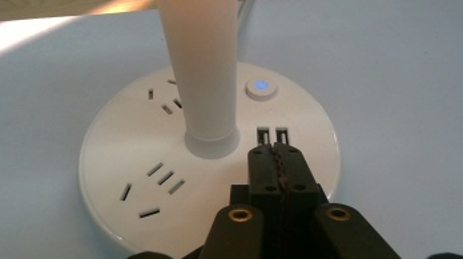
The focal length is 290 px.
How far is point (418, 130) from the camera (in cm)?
17.6
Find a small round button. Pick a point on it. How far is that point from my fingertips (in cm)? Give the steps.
Where the fingertips would meet: pixel (269, 178), depth ~ 11.4 cm
Small round button: pixel (261, 89), depth ~ 14.6 cm
Forward = object depth - fingertip depth = 14.6 - 11.4 = 3.2 cm
Right of the fingertips ~ -0.1 cm
Down from the fingertips ~ -4.3 cm
Total distance = sqrt(forward**2 + right**2 + down**2) = sqrt(3.2**2 + (-0.1)**2 + (-4.3)**2) = 5.4 cm
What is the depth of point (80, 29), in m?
0.23
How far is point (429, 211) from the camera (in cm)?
14.4
